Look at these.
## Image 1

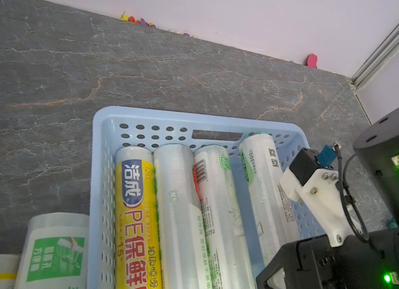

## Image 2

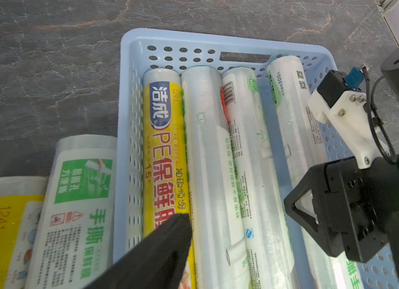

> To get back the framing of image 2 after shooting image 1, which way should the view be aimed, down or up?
down
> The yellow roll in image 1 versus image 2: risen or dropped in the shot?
dropped
